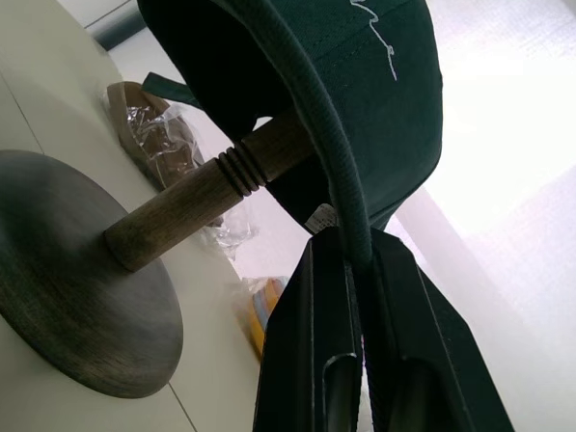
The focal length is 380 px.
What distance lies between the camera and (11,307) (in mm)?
133

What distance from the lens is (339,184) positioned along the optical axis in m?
0.073

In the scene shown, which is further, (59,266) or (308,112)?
(59,266)

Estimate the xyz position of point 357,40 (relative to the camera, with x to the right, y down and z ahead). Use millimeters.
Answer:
(22, -56, 120)

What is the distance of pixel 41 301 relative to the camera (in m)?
0.140

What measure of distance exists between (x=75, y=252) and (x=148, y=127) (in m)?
0.255

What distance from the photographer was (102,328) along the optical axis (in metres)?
0.159

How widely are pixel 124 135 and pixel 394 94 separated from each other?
0.333 metres

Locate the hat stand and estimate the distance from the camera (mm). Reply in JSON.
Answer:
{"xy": [190, 196], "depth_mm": 180}

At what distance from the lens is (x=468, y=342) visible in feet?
0.203

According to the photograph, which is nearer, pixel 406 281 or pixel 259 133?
pixel 406 281

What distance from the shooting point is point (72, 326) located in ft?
0.482

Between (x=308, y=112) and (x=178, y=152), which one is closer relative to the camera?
(x=308, y=112)

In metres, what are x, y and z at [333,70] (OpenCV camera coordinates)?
(0.014, -0.044, 0.115)

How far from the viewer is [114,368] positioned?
0.160 metres

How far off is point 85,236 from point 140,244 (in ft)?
0.086

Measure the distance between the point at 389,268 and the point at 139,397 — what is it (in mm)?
157

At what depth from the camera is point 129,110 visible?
1.308 ft
